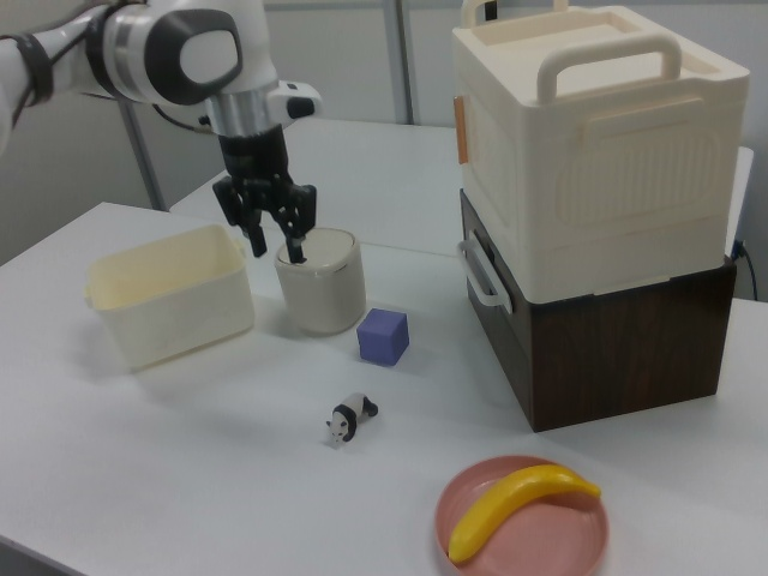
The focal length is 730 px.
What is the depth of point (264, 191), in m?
0.87
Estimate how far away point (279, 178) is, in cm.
85.7
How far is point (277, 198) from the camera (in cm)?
87.1
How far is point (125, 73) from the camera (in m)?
0.71
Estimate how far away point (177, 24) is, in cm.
68.8
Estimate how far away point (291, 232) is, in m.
0.89
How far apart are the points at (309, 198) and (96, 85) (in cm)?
25.7
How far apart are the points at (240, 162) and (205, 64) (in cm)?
14.4
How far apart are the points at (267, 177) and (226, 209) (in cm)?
10.2
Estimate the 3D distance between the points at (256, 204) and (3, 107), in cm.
35.5
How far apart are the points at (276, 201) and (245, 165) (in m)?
0.06
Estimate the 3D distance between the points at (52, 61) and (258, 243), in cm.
32.3
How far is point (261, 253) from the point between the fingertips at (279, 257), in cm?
2.7
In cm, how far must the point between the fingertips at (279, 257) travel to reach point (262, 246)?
2.9
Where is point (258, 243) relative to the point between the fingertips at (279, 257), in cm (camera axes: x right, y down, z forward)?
-2.6, -1.9, 0.1
